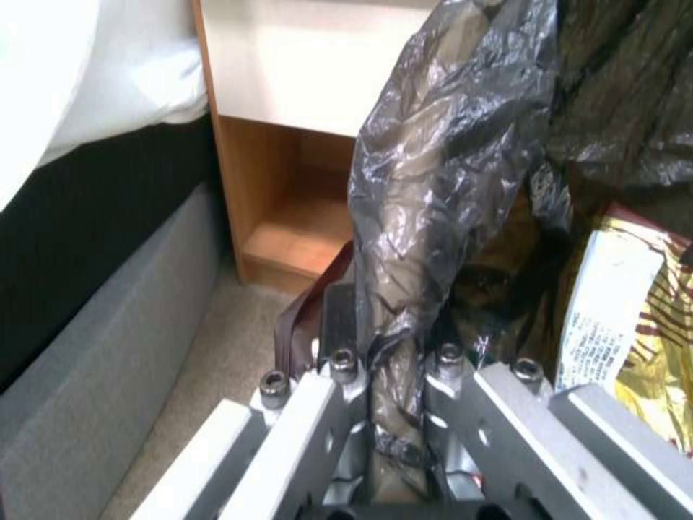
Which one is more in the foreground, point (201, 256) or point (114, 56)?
point (114, 56)
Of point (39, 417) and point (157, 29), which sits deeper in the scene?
point (157, 29)
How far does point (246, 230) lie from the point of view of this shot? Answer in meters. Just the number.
0.695
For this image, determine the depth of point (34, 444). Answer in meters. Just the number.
0.319
